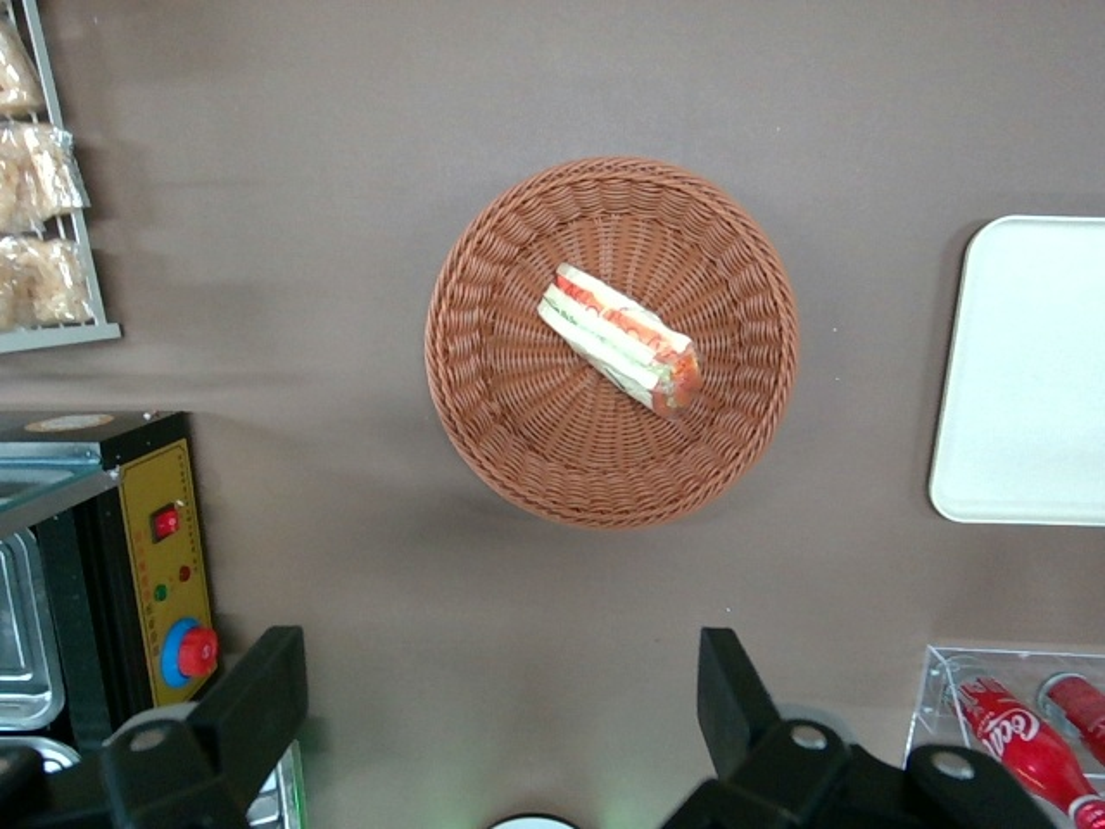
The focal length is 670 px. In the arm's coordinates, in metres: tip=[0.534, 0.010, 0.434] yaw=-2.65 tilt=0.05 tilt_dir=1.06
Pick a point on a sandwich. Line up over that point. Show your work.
Sandwich: at (618, 337)
Where the gripper would land: (560, 390)
Error right in the image ≈ 0.045 m
Error up in the image ≈ 0.051 m
Image right, in the arm's axes = (cos(yaw), sin(yaw)) = (cos(-2.65), sin(-2.65)) = (-0.882, -0.472)
Image up, in the arm's axes = (-sin(yaw), cos(yaw)) = (0.472, -0.882)
Move = error right × image right + error up × image up = 0.045 × (-0.882, -0.472) + 0.051 × (0.472, -0.882) = (-0.016, -0.066) m
New position = tip + move = (0.534, 0.010) + (-0.016, -0.066) = (0.518, -0.056) m
Distance to move = √((-0.016)² + (-0.066)²) = 0.068 m
Lined up to begin with (within 0.02 m)? 0.068 ≥ 0.02, so no
